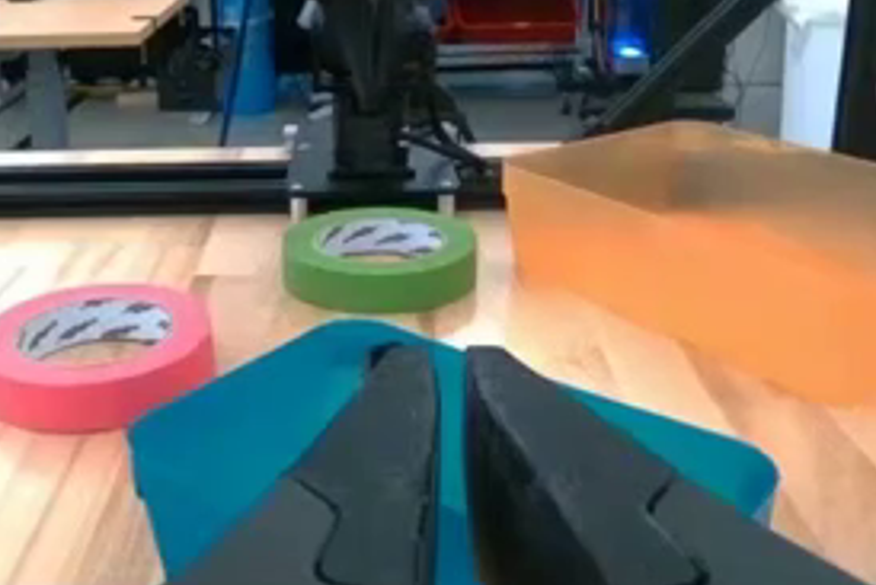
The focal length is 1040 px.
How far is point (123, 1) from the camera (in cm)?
234.9
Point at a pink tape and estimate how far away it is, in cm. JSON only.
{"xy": [49, 397], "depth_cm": 47.0}
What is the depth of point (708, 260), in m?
0.52
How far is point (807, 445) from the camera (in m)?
0.46
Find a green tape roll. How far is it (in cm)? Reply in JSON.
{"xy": [375, 260], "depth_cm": 63.6}
